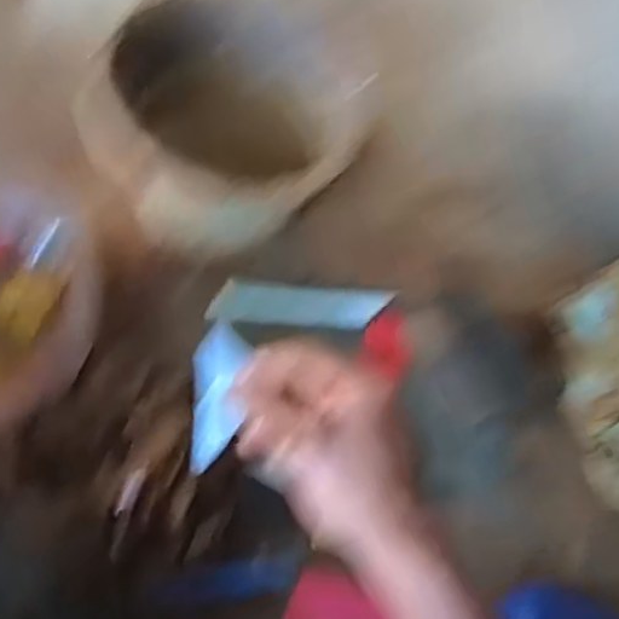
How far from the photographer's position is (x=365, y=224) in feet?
2.425

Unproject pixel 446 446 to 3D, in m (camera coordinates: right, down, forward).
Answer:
(0.132, 0.136, 0.682)

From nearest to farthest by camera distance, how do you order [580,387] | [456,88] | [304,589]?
1. [304,589]
2. [580,387]
3. [456,88]

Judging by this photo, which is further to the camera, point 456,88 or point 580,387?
point 456,88

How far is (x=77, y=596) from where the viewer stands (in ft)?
1.779

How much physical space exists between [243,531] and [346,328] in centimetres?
23.1

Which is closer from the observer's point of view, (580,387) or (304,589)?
(304,589)

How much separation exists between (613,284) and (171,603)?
0.525 metres

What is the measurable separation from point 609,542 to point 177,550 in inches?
15.96

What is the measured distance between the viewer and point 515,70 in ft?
3.112

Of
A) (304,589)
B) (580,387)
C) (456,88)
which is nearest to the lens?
(304,589)

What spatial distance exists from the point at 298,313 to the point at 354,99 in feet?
0.713

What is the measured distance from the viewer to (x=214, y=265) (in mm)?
720

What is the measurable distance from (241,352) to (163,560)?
0.281 meters

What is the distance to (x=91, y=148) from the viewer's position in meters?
0.620

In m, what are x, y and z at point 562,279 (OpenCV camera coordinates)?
(0.308, -0.032, 0.887)

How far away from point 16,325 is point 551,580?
1.801 ft

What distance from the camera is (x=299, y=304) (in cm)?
71.4

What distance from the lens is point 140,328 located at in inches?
26.99

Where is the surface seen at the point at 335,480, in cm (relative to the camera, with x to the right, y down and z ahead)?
(1.3, 9.4, 37.4)

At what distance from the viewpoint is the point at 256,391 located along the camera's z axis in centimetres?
40.6

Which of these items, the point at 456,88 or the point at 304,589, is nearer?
the point at 304,589

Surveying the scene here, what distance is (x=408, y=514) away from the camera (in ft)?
1.189
